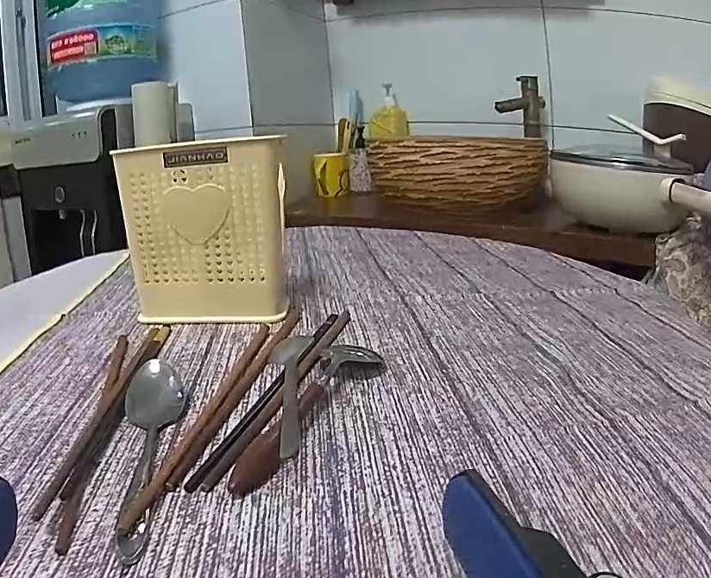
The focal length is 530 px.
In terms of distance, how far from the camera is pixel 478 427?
28.2cm

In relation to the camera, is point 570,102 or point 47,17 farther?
point 570,102

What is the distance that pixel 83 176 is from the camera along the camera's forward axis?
3.004 ft

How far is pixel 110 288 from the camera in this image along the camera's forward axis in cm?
54.0

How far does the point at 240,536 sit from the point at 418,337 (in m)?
0.239

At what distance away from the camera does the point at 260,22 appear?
3.471 ft

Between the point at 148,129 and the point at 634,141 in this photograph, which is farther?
the point at 634,141

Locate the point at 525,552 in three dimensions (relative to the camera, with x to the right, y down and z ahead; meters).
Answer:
(0.033, 0.046, 0.085)

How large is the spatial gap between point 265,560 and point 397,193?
0.865 m

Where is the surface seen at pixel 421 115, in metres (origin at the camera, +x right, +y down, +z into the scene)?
(0.182, -0.438, 1.307)

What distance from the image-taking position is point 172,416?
28.0cm

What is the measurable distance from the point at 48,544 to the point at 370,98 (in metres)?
1.330

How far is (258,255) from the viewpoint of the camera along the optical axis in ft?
1.394

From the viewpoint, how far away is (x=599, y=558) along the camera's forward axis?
181 millimetres

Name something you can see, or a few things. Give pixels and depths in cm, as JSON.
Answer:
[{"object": "pan", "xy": [625, 187], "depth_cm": 75.8}, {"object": "woven basket", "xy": [456, 169], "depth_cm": 90.7}, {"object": "metal spoon", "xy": [152, 411], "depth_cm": 27.6}]

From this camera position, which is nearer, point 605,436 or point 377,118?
point 605,436

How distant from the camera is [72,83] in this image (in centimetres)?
93.6

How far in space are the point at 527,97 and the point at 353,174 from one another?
0.466 m
